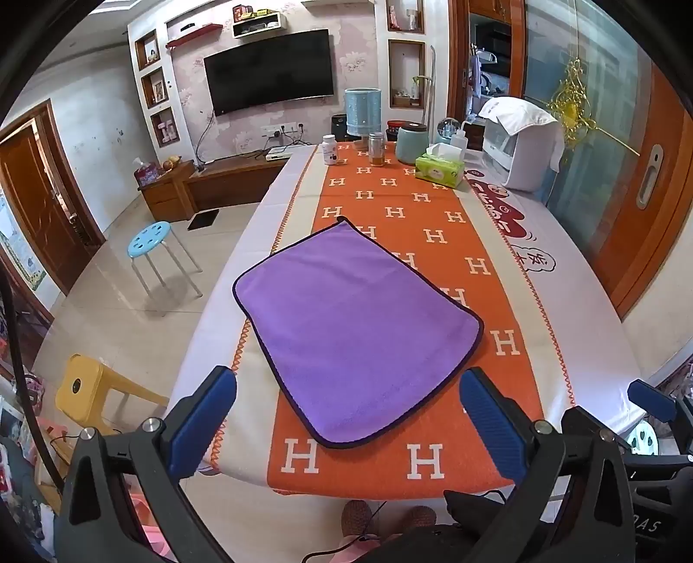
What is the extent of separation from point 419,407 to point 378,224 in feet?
1.311

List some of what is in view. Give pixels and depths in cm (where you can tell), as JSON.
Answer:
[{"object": "orange runner", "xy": [416, 204], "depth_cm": 63.1}, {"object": "teal canister", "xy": [410, 144], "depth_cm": 75.4}, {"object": "green tissue box", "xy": [440, 170], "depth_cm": 67.3}, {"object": "white pill bottle", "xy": [330, 150], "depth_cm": 79.0}, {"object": "glass jar", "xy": [377, 148]}, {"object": "table", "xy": [598, 312]}]

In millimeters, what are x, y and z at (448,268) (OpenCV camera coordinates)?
(193, -46, 471)

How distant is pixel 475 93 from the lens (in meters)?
1.255

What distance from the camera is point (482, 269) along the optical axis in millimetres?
466

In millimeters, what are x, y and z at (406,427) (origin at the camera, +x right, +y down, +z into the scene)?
(75, 166, 294)

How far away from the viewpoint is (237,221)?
201.2 cm

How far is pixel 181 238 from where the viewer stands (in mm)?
1951

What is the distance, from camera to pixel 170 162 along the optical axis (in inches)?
74.42

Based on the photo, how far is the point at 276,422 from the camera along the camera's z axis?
305mm

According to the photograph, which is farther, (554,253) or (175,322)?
(175,322)

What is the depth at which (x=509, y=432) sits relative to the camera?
2.54 inches

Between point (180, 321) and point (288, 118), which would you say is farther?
point (288, 118)

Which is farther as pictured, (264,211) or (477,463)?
(264,211)

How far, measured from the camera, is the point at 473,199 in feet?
2.137

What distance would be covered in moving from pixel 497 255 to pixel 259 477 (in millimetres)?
573

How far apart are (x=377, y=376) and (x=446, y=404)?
0.101 m

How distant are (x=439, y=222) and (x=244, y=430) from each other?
1.837 feet
